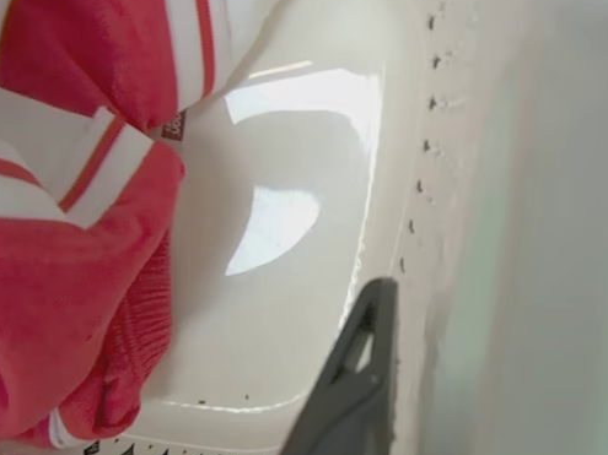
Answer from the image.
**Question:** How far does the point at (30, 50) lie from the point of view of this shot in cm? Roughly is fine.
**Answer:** ~20 cm.

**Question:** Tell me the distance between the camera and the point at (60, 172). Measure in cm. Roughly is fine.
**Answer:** ~19 cm.

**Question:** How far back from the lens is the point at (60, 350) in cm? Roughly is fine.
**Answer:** ~17 cm.

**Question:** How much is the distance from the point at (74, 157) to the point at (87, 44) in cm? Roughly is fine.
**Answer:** ~4 cm.

